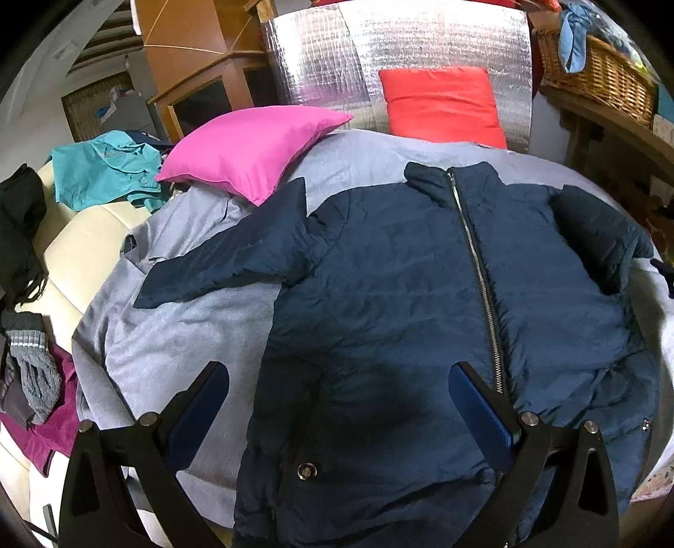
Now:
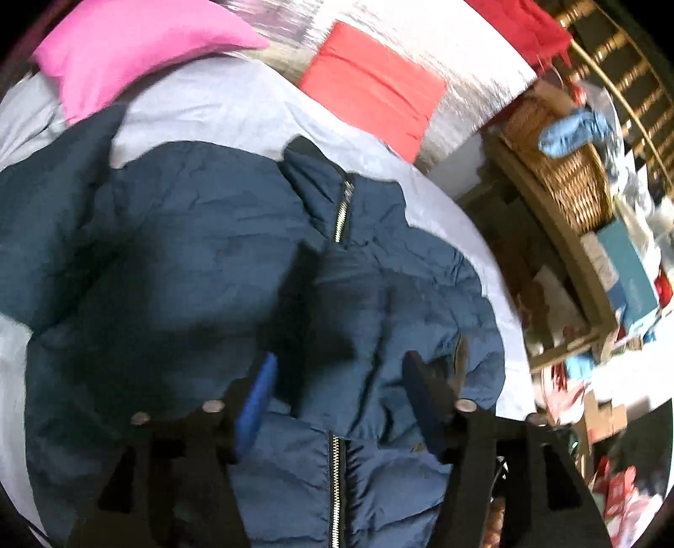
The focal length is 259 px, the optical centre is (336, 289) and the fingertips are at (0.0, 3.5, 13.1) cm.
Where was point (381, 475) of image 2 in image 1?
[524, 331]
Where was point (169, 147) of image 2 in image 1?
[334, 197]
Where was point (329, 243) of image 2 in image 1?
[455, 212]
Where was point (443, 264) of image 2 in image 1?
[540, 199]
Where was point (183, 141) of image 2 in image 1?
[341, 192]
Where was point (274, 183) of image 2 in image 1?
[408, 192]
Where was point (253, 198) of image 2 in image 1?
[400, 204]
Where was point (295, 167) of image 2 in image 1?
[414, 178]
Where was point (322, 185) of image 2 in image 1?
[434, 181]
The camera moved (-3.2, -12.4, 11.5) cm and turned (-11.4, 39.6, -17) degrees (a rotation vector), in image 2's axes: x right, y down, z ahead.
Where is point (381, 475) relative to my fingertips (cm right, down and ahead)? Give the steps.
Match in image 1: (524, 331)
Lens distortion: too large to triangulate
Depth by eye ≈ 16.1 cm
Right of the camera ≈ 3.5 cm
Down from the camera ≈ 14.4 cm
From the fingertips = (right, down, depth) - fingertips = (3.5, 14.4, 16.1) - (0.0, 3.5, 13.1) = (3.5, 10.9, 3.0) cm
If I closed now, would that point be between the fingertips? no
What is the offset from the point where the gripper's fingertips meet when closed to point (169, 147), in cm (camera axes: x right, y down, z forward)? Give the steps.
Match in image 1: (334, 197)
Lens distortion: too large to triangulate
Depth by eye ≈ 19.3 cm
Right of the camera ≈ -17.0 cm
Down from the camera ≈ -14.4 cm
From the fingertips = (right, down, depth) - fingertips = (-17.0, -14.4, 19.3) - (0.0, 3.5, 13.1) = (-17.0, -17.9, 6.2) cm
If I closed now, would that point be between the fingertips? no
